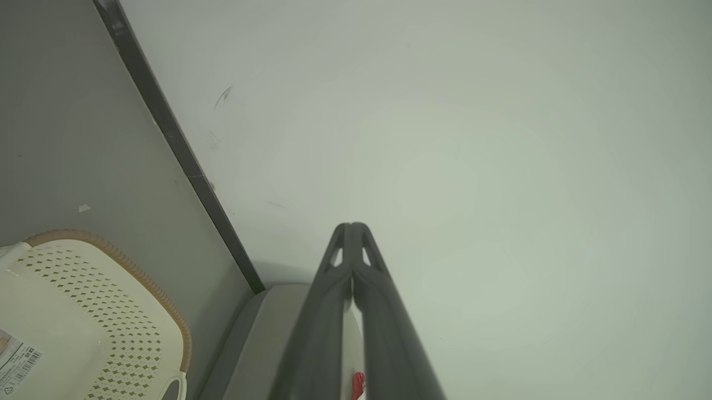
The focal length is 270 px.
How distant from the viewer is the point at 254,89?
0.508 metres

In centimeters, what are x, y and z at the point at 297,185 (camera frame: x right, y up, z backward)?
(-12.9, 2.0, -61.8)

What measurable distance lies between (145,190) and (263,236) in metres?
0.284

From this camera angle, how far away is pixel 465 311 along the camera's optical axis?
795 millimetres

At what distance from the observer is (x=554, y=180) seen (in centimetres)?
53.9

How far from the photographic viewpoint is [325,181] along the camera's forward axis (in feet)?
1.977

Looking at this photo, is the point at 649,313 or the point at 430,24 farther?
the point at 649,313

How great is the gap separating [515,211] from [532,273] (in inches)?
8.36

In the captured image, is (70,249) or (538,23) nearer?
(70,249)

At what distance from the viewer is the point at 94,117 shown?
433 mm

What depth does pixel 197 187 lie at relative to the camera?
64.0 cm

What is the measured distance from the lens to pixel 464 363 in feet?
3.125

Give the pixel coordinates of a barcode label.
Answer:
(19,360)

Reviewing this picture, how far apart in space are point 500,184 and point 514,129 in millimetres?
120

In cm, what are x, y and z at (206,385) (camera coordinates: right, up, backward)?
(-31.8, -41.1, -57.0)

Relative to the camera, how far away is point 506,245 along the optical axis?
2.114ft

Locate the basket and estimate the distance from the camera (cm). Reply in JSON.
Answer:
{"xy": [83, 321], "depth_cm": 37.5}

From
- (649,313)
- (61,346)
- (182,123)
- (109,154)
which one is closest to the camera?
(61,346)

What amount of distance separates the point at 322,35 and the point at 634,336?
3.920 ft

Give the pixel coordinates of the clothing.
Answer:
(357,384)
